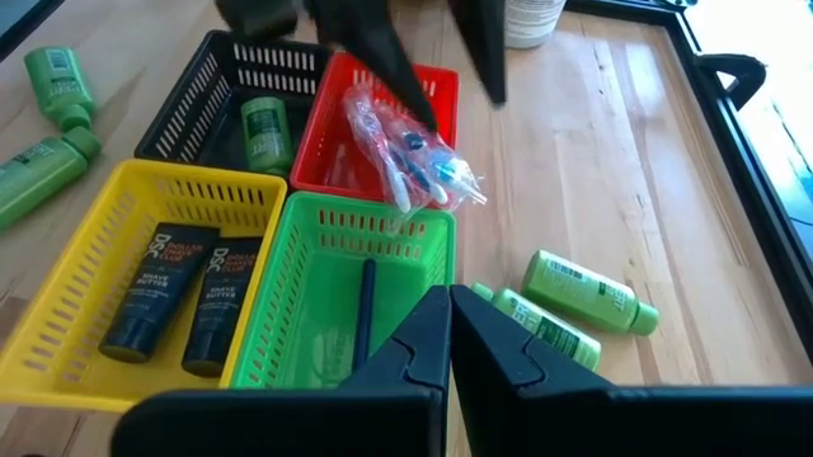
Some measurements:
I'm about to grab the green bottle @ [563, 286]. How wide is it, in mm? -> About 36 millimeters
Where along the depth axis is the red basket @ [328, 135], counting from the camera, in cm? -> About 35.3 centimeters
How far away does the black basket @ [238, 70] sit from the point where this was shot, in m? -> About 0.384 meters
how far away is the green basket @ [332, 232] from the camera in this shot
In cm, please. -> About 30.1 centimeters
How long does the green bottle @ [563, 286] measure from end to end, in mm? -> About 100 millimeters
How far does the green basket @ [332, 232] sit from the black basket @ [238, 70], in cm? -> About 20.2 centimeters
